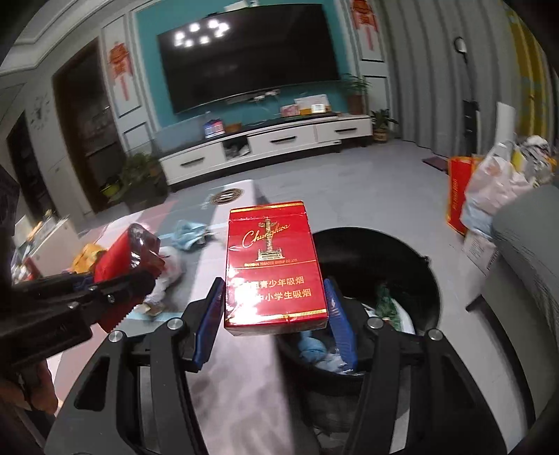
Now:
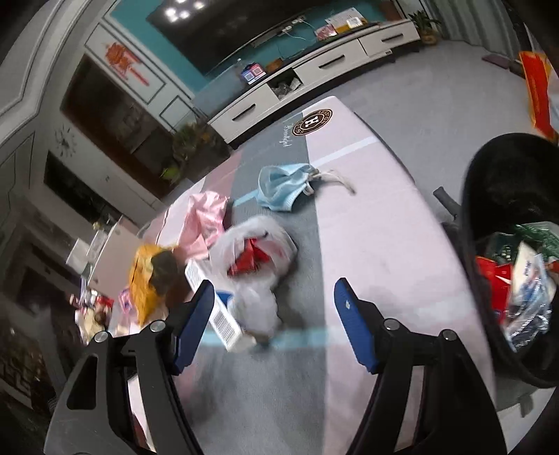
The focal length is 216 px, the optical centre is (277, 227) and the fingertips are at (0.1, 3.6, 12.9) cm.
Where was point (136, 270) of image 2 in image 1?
[82, 258]
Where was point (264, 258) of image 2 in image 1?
[163, 267]
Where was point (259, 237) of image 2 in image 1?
[164, 256]
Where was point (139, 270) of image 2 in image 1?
[84, 258]
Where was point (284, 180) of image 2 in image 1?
[189, 231]
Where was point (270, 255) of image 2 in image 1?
[167, 268]
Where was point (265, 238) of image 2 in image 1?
[167, 257]
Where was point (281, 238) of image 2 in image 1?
[176, 262]
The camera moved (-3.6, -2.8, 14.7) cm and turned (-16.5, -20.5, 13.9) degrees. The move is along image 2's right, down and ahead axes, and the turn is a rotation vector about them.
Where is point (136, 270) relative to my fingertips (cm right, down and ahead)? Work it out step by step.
Same point in image 1: (82, 258)
Lens distortion: too large to triangulate
Depth: about 25.7 cm
Right of the camera: about -20.1 cm
Down from the camera: about 6.2 cm
From the fingertips = (right, down, depth) - fingertips = (-20.1, 6.2, 25.7) - (0.1, 3.6, 12.9) = (-20.2, 2.6, 12.8) cm
Between the fingers? no
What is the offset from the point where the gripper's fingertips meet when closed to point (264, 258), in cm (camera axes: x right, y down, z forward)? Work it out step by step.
Same point in image 1: (163, 267)
Lens distortion: too large to triangulate
Depth: about 16.8 cm
Right of the camera = (x - centre x) * depth / focal length = (264 - 277) * 16.8 / 216 = -1.0 cm
Down from the camera = (y - centre y) * depth / focal length = (258 - 227) * 16.8 / 216 = 2.4 cm
From the fingertips = (right, down, depth) - fingertips = (-1.0, 2.4, 16.8) - (0.1, 3.6, 12.9) = (-1.1, -1.2, 3.9) cm
Between the fingers? no
